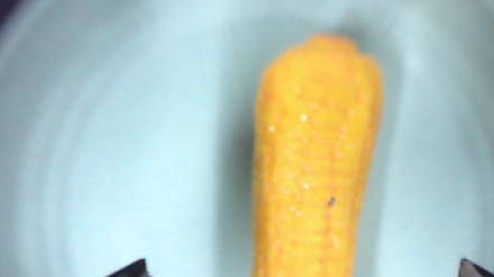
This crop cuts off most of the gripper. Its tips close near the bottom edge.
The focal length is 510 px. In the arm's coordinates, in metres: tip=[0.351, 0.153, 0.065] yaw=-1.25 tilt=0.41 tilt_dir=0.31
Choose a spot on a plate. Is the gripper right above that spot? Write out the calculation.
Plate: at (99, 155)
Going straight down, the gripper lands at: (304, 262)
Gap right in the image ≈ -0.074 m
Gap up in the image ≈ 0.033 m
Image right, in the arm's axes = (cos(yaw), sin(yaw)) = (cos(-1.25), sin(-1.25)) = (0.315, -0.949)
Image up, in the arm's axes = (-sin(yaw), cos(yaw)) = (0.949, 0.315)
Move = gap right × image right + gap up × image up = -0.074 × (0.315, -0.949) + 0.033 × (0.949, 0.315) = (0.008, 0.081) m
New position = tip + move = (0.351, 0.153) + (0.008, 0.081) = (0.359, 0.234) m
Length of the move = √(0.008² + 0.081²) = 0.081 m
Lined up (within 0.02 m)? 0.081 ≥ 0.02, so no
